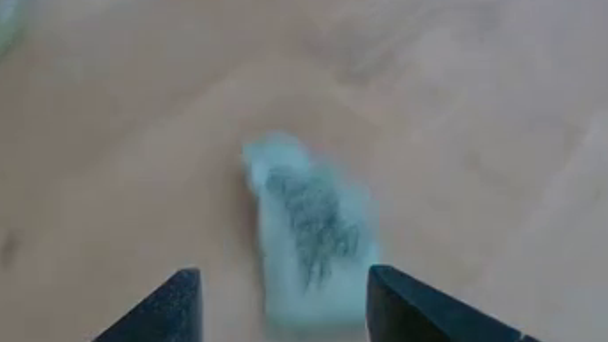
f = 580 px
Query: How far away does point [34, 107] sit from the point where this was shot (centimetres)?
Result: 15.8
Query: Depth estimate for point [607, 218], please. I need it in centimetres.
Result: 18.7
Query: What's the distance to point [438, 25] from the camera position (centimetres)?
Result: 22.5
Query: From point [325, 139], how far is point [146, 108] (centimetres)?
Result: 5.5
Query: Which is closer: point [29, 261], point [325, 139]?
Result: point [29, 261]
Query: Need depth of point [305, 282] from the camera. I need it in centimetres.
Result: 14.1
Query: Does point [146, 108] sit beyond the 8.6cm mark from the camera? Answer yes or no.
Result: yes
